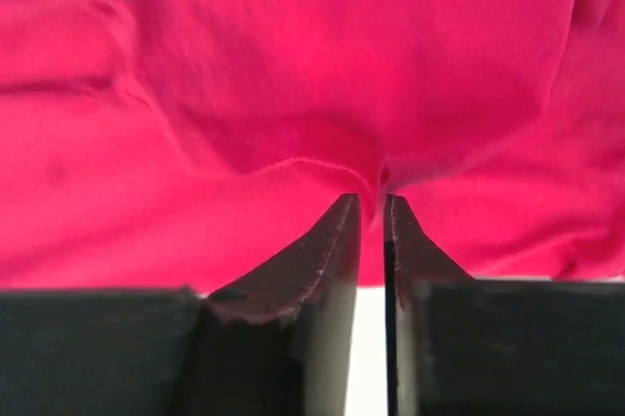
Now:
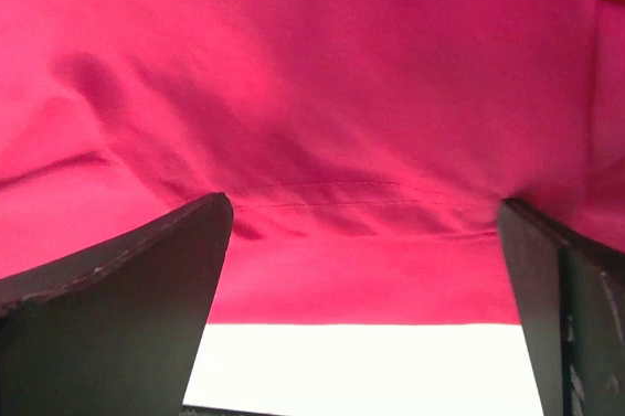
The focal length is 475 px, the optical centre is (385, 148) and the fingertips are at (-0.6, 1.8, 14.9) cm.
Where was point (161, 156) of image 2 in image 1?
[184, 79]
